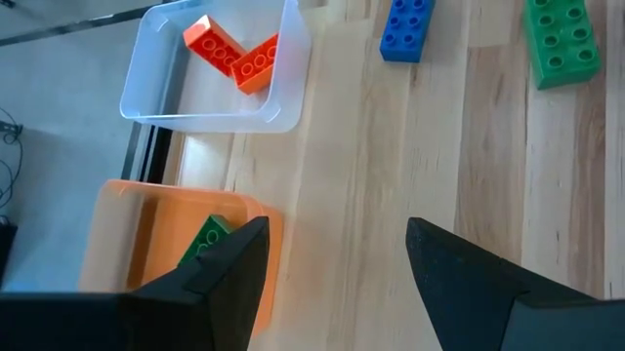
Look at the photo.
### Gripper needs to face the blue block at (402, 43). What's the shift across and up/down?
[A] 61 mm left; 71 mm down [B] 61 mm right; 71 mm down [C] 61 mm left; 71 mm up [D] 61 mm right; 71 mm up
[D] 61 mm right; 71 mm up

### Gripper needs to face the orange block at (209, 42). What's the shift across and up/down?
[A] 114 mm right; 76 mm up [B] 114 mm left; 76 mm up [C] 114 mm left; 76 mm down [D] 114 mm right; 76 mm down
[B] 114 mm left; 76 mm up

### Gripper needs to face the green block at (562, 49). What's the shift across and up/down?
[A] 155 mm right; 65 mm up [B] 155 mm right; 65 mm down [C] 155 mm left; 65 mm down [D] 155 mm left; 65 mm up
[A] 155 mm right; 65 mm up

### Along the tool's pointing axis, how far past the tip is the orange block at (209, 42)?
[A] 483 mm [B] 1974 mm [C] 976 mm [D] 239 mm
[D] 239 mm

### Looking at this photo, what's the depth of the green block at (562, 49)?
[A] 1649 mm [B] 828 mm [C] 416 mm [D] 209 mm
[D] 209 mm

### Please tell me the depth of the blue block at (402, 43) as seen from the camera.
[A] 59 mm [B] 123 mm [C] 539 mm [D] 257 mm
[D] 257 mm

